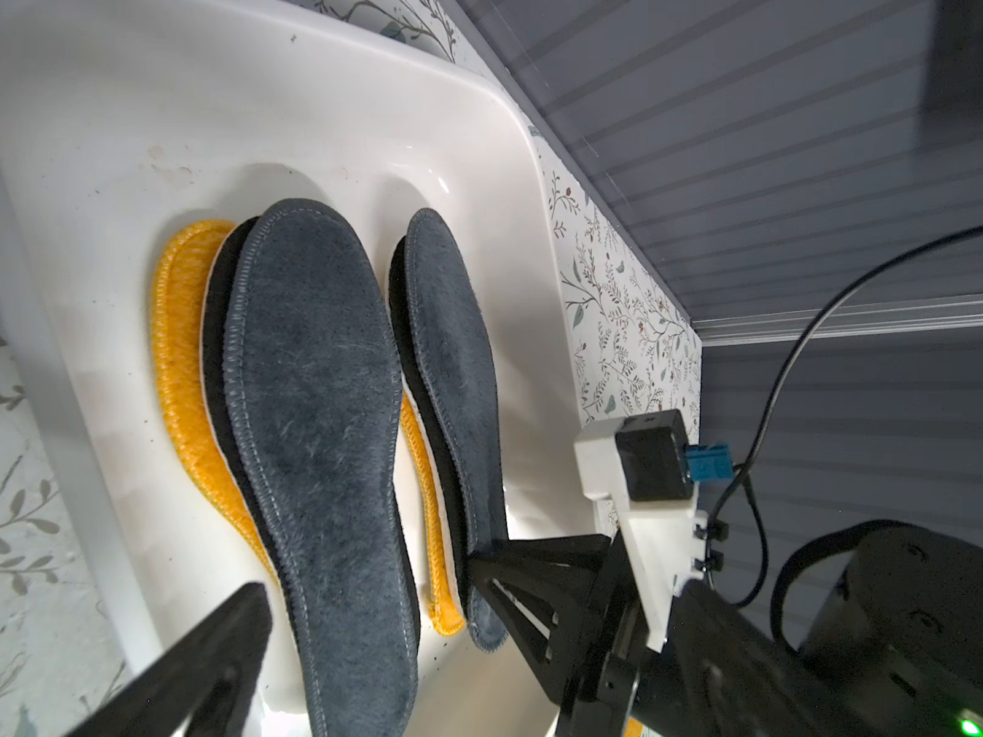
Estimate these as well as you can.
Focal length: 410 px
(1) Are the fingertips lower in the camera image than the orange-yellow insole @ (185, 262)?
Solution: yes
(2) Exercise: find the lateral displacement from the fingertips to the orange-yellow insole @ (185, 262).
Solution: left by 4.6 inches
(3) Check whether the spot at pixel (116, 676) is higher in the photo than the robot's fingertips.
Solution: no
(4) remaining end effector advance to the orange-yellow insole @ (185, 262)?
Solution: 4.2 inches
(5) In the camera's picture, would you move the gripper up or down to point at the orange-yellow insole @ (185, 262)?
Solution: up
